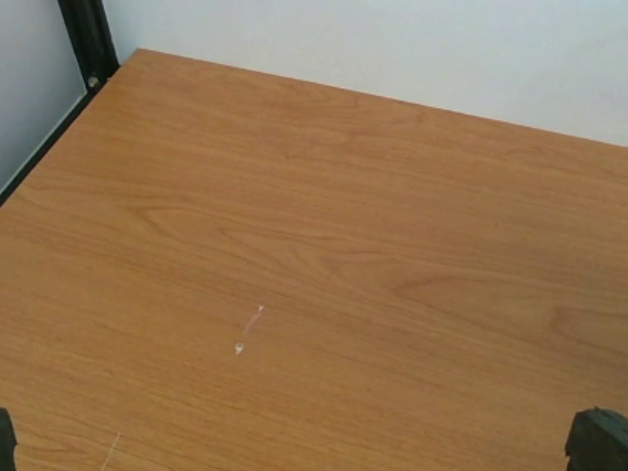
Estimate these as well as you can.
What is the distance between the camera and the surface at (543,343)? approx. 39.7 centimetres
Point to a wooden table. (386,291)
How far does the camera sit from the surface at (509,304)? approx. 41.5 centimetres
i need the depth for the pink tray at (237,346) There isn't a pink tray in this view.
